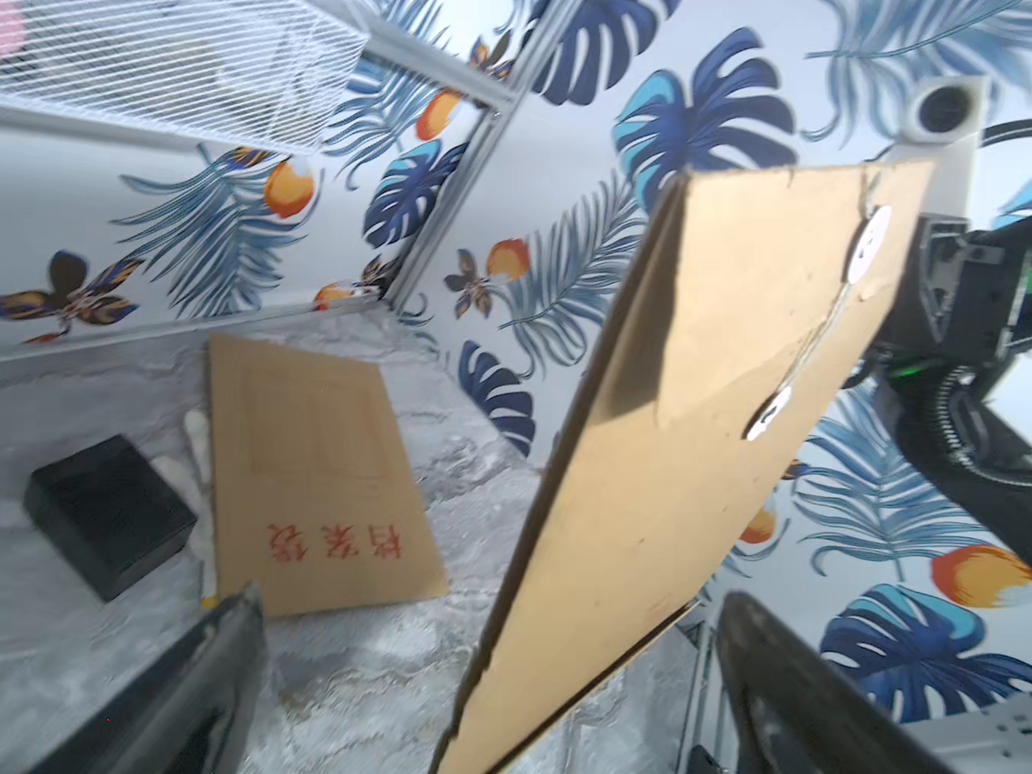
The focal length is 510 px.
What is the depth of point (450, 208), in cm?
91.9
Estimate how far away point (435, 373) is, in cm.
85.3
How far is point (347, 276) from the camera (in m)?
0.87
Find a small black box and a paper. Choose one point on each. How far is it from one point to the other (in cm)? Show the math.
Small black box: pixel (101, 503), depth ≈ 39.8 cm
Paper: pixel (321, 513), depth ≈ 53.8 cm
Offset in the image plane ≈ 13.4 cm
Depth offset = 53.8 − 39.8 = 14.0 cm
Total distance = √(offset in the image plane² + depth offset²) = √(13.4² + 14.0²) = 19.4 cm
